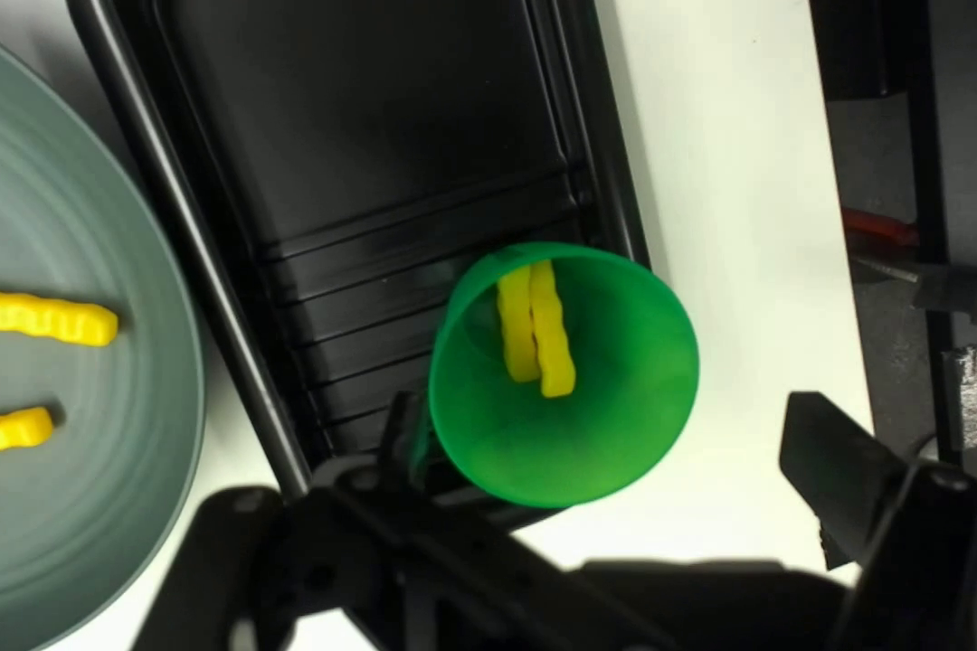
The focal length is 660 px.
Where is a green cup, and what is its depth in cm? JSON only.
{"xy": [549, 453], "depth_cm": 21.7}
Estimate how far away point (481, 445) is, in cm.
21.0
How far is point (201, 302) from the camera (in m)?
0.231
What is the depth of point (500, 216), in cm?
25.3
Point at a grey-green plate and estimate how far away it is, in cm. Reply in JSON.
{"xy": [31, 527], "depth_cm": 26.4}
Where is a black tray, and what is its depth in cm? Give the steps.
Pixel: (373, 138)
Edges: (178, 250), (606, 61)
Size in pixels = √((606 − 178)² + (250 − 61)²) = 468 px
Physical size ≈ 15.6 cm
Distance from the camera = focal length × physical size ÷ size in pixels = 660 × 15.6 ÷ 468 = 22.0 cm
